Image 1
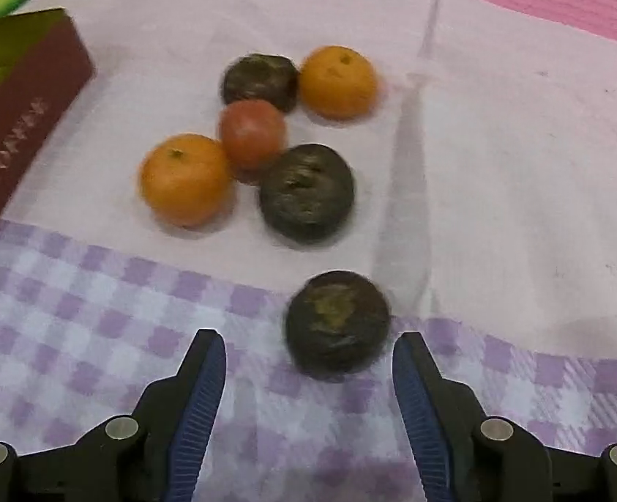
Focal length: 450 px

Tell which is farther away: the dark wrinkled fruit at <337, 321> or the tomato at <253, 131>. tomato
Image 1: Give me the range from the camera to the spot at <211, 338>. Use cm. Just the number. 11.0
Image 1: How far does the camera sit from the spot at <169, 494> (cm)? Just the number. 6.5
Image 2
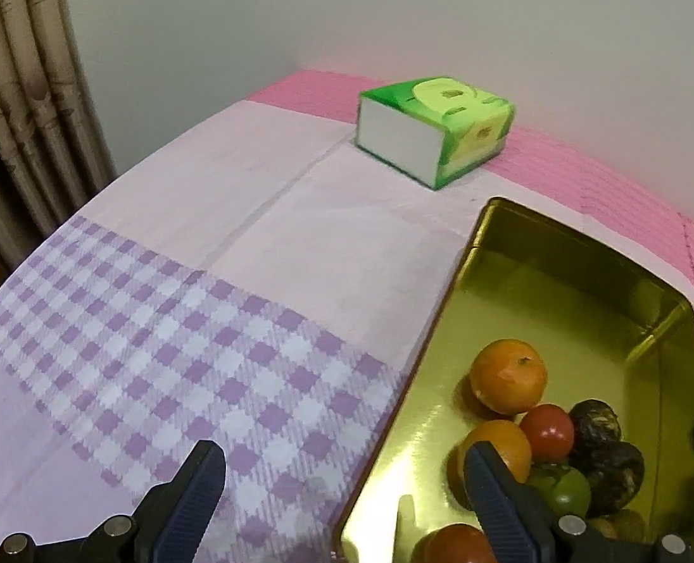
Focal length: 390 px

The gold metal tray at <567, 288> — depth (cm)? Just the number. 25.8
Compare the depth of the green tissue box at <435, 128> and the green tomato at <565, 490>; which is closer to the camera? green tomato
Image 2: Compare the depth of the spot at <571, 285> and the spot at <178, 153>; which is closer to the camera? spot at <571, 285>
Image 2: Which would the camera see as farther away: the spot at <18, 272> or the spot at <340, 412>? spot at <18, 272>
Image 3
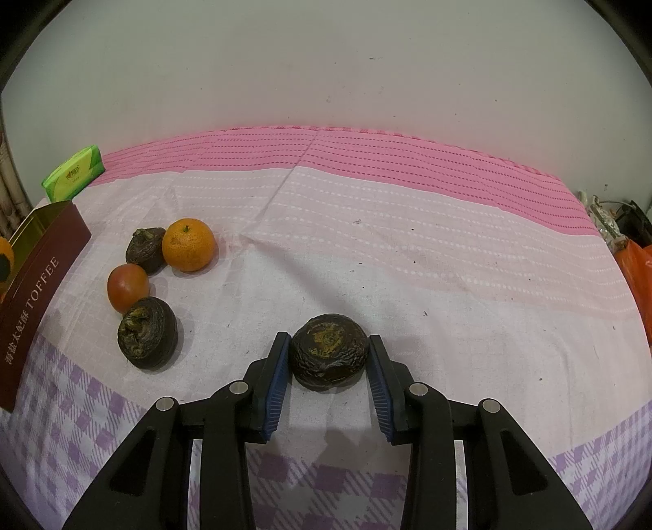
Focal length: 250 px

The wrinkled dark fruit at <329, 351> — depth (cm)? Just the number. 10.2
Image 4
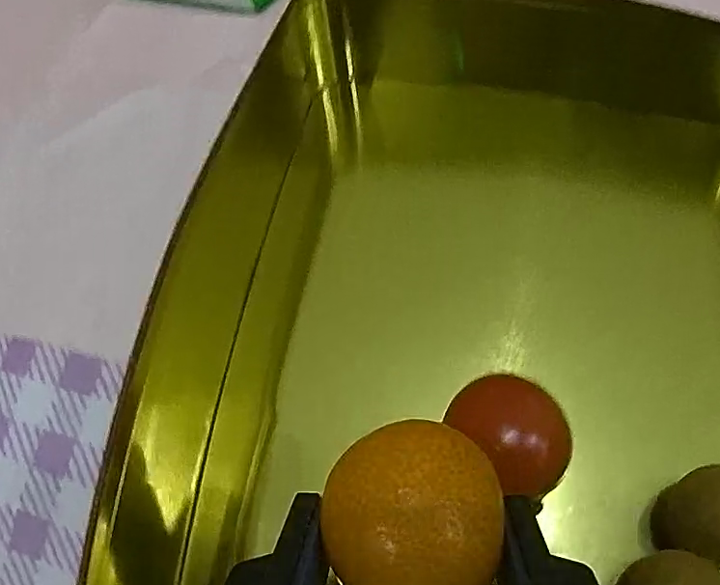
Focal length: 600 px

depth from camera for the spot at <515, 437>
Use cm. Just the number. 12.2
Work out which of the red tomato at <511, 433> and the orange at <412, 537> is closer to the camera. orange
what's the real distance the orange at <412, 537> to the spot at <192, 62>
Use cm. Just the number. 22.1
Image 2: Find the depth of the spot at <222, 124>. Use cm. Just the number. 39.9
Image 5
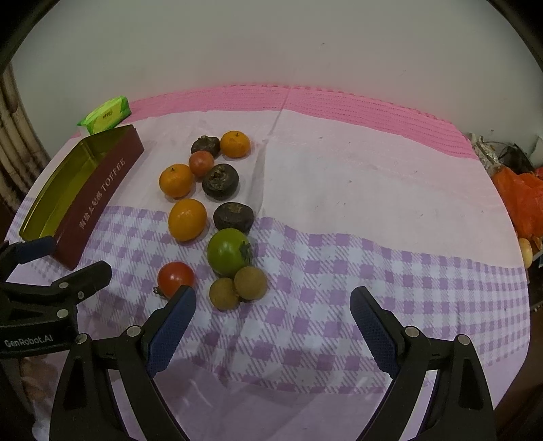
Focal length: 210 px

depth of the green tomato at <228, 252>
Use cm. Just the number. 15.2
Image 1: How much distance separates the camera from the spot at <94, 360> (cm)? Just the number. 16.4
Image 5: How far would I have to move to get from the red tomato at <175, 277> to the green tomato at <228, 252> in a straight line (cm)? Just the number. 4.6
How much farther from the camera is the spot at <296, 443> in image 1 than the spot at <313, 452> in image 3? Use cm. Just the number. 5.3
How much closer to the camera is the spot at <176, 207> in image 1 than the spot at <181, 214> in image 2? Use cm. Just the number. 11.4
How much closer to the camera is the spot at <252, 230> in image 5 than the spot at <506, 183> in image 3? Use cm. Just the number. 7.1
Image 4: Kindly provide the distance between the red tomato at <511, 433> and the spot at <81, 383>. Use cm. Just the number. 12.9
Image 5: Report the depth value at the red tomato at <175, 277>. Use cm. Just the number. 14.6
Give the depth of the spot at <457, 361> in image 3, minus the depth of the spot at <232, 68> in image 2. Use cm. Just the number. -46.5
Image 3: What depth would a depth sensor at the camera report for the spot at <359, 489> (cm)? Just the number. 8.0
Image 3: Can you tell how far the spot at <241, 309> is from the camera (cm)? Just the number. 13.8
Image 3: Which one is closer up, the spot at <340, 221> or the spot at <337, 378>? spot at <337, 378>
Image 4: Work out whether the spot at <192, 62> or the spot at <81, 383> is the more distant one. spot at <192, 62>
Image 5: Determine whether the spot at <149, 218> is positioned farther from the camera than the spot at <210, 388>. yes
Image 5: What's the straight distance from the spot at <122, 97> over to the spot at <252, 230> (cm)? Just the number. 51.4
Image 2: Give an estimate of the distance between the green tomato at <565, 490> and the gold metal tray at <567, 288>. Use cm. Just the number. 16.5
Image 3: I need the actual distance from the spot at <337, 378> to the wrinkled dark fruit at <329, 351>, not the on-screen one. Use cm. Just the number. 1.2
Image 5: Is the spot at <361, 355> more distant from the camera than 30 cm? no
